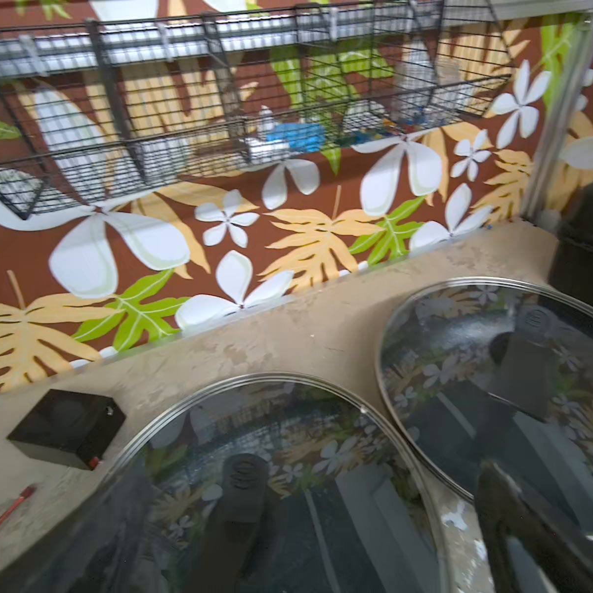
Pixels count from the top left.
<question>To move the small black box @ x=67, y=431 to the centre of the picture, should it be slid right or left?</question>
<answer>Right</answer>
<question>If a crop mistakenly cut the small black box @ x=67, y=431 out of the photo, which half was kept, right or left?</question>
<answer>Right</answer>
